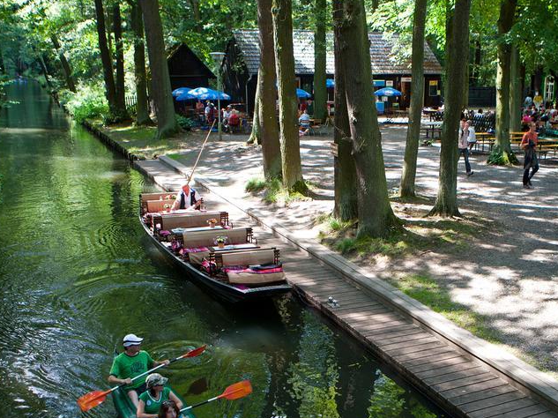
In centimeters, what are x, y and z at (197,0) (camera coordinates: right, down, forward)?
(-487, -1267, 4293)

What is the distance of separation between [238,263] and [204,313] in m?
1.22

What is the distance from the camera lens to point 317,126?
36403 mm

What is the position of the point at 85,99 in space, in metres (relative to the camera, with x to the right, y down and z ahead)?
(-13.60, -7.73, 50.33)

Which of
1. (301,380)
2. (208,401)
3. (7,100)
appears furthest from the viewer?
(7,100)

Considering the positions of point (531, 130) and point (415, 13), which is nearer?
point (415, 13)

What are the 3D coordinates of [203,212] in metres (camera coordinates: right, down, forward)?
(-1.80, 0.11, 16.58)

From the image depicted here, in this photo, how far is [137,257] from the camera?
17.0 meters

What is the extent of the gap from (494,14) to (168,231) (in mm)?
15860

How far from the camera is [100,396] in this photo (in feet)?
30.7

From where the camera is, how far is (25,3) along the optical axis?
108 feet

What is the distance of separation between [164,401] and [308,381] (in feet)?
8.32

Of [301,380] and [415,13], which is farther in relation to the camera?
[415,13]

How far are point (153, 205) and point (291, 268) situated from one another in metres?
4.95

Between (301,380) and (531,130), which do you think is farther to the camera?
(531,130)

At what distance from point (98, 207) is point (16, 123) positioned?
31.7 m

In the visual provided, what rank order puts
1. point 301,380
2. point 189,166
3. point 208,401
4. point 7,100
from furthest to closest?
1. point 7,100
2. point 189,166
3. point 301,380
4. point 208,401

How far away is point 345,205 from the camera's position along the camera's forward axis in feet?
51.7

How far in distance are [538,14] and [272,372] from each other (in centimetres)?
1561

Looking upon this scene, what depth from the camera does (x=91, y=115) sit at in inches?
1860

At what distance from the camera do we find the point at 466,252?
13.6 metres

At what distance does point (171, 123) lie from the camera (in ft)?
113

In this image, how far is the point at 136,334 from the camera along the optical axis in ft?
40.4
